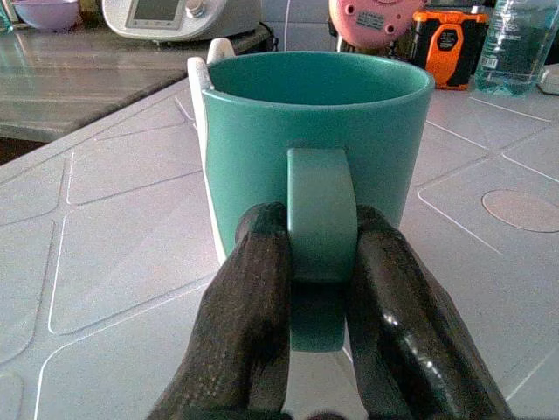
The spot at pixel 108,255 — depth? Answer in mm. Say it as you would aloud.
one hundred eighty-two millimetres

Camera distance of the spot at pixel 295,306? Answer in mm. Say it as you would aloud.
seventy-nine millimetres

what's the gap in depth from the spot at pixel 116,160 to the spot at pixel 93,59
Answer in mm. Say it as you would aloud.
three hundred eleven millimetres

